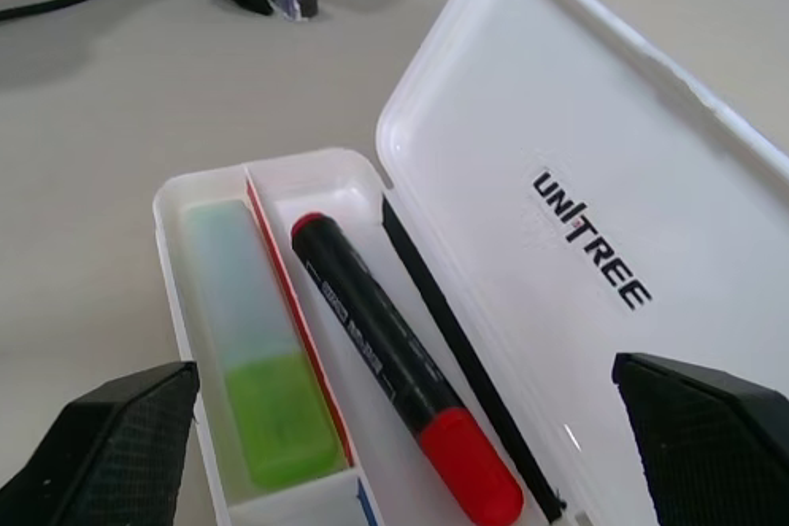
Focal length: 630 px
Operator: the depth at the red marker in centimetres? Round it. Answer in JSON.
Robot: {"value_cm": 18}
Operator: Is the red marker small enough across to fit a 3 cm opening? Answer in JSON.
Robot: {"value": true}
